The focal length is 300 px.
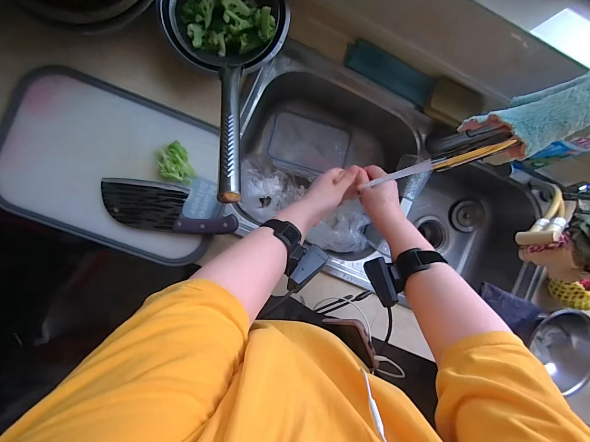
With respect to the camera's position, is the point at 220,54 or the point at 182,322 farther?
the point at 220,54

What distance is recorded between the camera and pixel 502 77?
59.3 centimetres

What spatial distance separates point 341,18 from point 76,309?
4.431 ft

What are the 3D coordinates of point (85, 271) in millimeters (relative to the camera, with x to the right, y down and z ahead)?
(-825, 200, 1202)

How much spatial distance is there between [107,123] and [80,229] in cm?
19.9

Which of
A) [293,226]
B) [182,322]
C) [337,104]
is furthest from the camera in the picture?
[337,104]

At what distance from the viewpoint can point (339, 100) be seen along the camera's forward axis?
0.77 metres

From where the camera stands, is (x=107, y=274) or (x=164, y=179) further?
(x=107, y=274)

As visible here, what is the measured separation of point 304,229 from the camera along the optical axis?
0.45 meters

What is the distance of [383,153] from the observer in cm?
76.5

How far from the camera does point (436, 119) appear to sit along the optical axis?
602mm

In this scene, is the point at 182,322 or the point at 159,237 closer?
the point at 182,322

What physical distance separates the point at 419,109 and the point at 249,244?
479 mm

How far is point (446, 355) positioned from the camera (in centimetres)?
35.6

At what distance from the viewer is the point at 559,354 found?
65.6 cm

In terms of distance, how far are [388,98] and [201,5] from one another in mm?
390

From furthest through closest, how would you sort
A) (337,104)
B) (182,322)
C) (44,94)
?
(337,104) > (44,94) > (182,322)

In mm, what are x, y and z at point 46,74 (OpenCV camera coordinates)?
(-427, -252, 524)

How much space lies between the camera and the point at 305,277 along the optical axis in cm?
41.1

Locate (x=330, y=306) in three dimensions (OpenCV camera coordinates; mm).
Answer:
(67, 161, 573)

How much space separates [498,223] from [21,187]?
104.9cm

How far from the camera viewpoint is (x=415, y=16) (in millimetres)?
549

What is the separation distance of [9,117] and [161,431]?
62.5 cm
